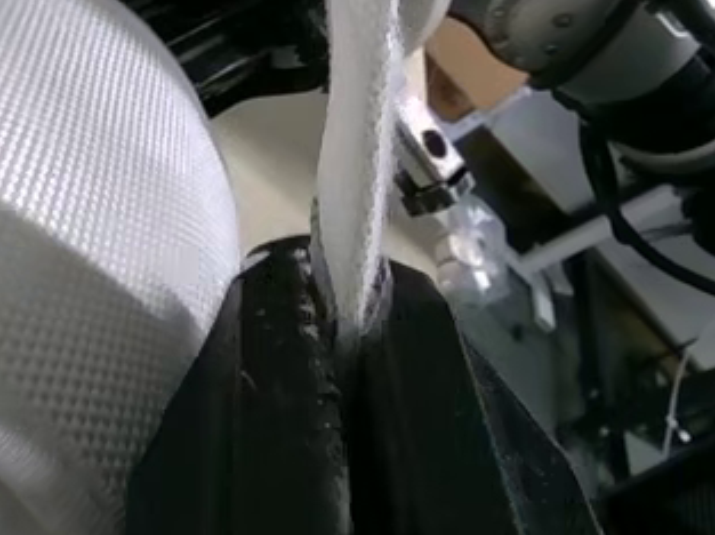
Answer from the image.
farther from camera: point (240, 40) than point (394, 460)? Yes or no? Yes.
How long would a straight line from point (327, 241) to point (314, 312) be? Approximately 0.8 cm.
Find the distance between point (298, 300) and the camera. Approximately 7.9 cm.
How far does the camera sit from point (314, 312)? Approximately 7.8 cm.
